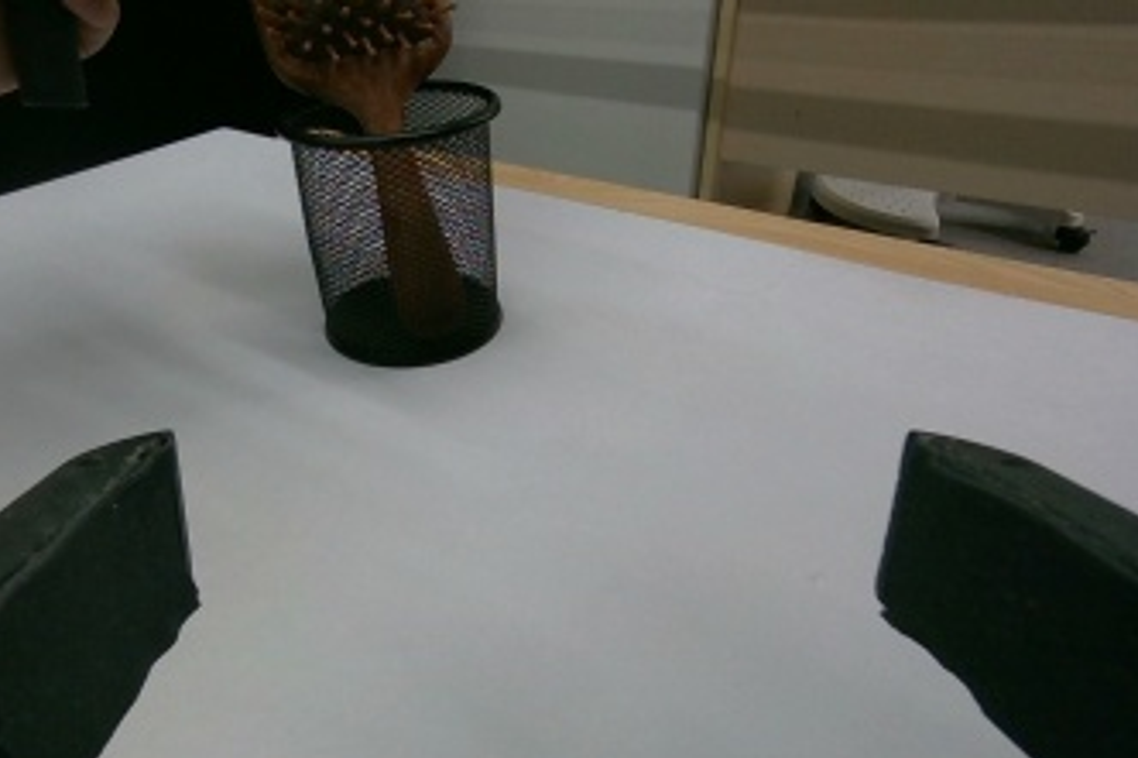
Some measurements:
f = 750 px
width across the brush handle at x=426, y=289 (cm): 2.5
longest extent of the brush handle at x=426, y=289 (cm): 7.8
